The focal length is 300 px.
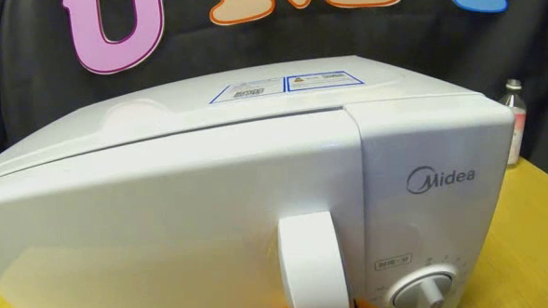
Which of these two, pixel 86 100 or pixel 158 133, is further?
pixel 86 100

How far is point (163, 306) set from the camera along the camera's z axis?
0.138 meters

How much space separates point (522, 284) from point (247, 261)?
0.325 m

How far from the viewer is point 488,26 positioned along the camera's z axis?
44.2 cm

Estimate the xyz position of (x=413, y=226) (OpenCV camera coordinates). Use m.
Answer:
(0.061, 0.036, 0.116)

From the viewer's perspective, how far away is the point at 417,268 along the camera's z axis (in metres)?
0.130

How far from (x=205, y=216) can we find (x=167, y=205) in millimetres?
15

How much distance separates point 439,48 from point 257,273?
570 mm

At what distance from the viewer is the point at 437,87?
0.132 m

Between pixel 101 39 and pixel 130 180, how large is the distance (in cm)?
61.2

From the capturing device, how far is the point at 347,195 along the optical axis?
10.6 cm

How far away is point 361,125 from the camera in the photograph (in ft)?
0.328

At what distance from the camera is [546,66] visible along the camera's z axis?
45.0 centimetres

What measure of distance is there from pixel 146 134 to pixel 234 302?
0.101m

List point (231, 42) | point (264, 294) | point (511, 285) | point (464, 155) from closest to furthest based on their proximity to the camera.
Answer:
point (464, 155) → point (264, 294) → point (511, 285) → point (231, 42)

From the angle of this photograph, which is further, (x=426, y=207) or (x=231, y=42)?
(x=231, y=42)

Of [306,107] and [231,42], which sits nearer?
[306,107]

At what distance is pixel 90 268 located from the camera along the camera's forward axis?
127 mm

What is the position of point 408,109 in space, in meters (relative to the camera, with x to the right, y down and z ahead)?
(0.051, -0.020, 0.104)

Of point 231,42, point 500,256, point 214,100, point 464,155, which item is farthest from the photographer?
point 231,42

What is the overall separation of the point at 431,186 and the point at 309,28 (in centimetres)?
47.5

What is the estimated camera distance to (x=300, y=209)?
108 millimetres

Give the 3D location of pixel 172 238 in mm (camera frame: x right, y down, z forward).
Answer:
(-44, 38, 115)
